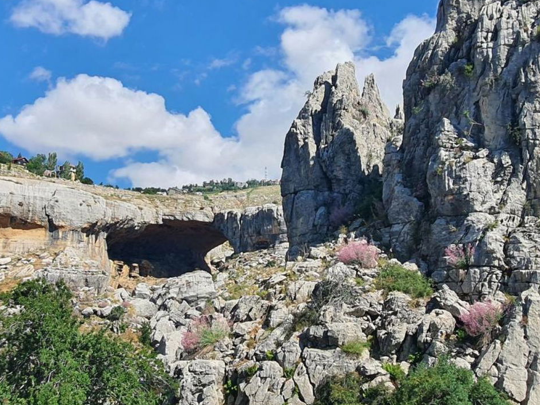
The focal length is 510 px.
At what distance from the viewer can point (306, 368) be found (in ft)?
54.7

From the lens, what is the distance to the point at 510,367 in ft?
49.6

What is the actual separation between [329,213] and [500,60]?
14384 mm

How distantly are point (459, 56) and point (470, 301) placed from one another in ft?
48.9

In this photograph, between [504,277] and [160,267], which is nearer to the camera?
[504,277]

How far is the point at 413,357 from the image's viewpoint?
53.8 feet

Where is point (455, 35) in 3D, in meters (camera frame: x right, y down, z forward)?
(10.73, -9.65, 30.00)

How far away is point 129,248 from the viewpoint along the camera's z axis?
49.6m

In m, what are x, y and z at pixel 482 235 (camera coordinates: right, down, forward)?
(8.45, 1.30, 20.57)

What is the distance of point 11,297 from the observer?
57.2 feet

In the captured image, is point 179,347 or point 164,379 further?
point 179,347

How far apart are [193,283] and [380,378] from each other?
44.8ft

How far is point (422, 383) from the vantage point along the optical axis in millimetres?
14457

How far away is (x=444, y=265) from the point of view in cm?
2129

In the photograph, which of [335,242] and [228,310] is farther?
[335,242]

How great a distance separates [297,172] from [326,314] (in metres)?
21.1

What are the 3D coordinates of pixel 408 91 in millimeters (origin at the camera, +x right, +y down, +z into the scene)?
(8490, -6782, 31642)

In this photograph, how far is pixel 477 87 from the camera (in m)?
25.4

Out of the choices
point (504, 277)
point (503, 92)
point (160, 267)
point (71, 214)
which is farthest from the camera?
point (160, 267)

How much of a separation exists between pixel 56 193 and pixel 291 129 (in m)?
18.3

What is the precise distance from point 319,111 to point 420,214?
16.9 m

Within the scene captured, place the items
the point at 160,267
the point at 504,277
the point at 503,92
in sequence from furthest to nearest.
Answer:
the point at 160,267, the point at 503,92, the point at 504,277

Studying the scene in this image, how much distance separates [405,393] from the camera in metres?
14.5
